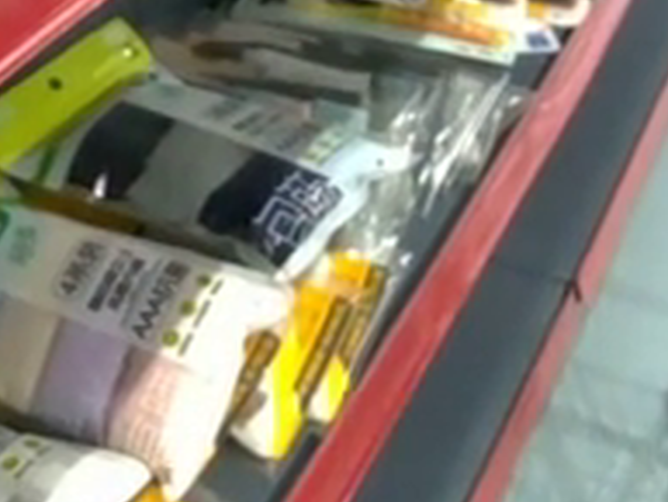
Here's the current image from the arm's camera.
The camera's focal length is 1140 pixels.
- Is point (x=593, y=205) farther from the camera than point (x=493, y=420)?
- Yep.
- So how far away from us is point (x=247, y=185) in this picture? In millimetres, please. Reply in plain English.
- Approximately 652 millimetres.
- Point (x=247, y=185) to point (x=493, y=420), how far? In millimetres, please. Reply in plain English.
- Roughly 574 millimetres in a straight line.
- Can you tell me which is farther away, point (x=437, y=424) or point (x=154, y=296)? Reply in plain English.
- Probably point (x=437, y=424).
